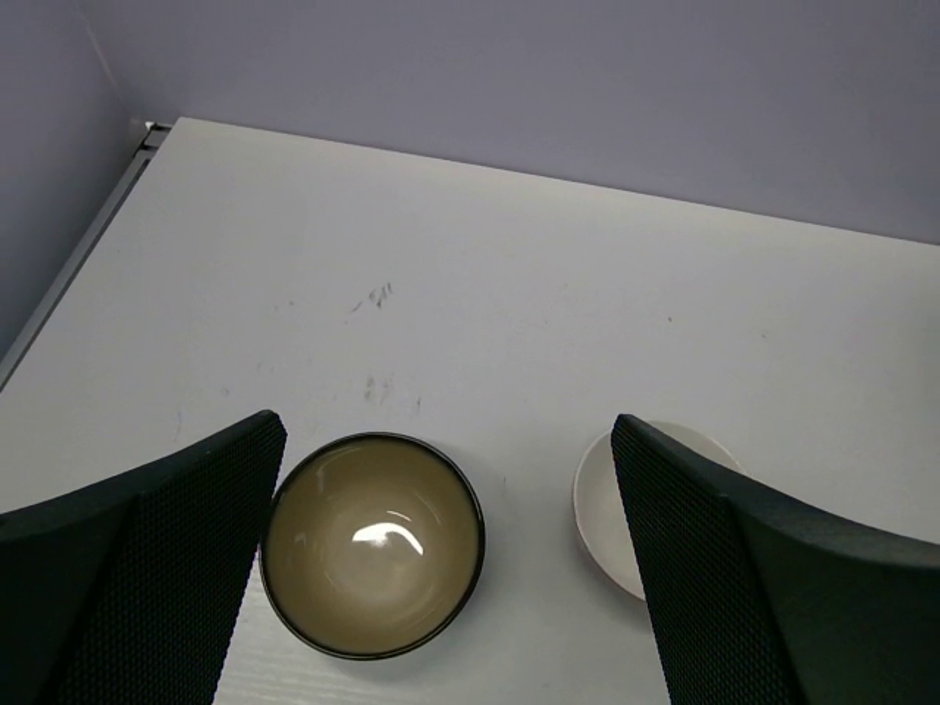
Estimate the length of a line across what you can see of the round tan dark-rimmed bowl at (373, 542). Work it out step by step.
Real span: about 12.1 cm
Edge pixels: (372, 434), (372, 658)
Span in the image = 658 - 434 = 224 px
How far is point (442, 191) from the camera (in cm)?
54.3
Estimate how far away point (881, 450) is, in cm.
44.0
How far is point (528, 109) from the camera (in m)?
0.505
